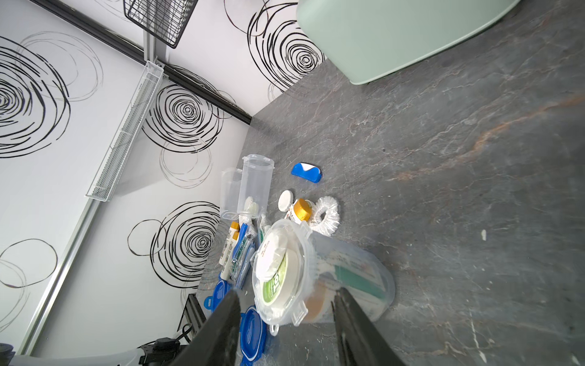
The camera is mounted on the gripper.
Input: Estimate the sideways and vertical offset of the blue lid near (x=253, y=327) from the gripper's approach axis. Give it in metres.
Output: 0.068 m left, then 0.330 m down
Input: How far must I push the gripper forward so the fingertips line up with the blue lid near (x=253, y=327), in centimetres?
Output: 17.8 cm
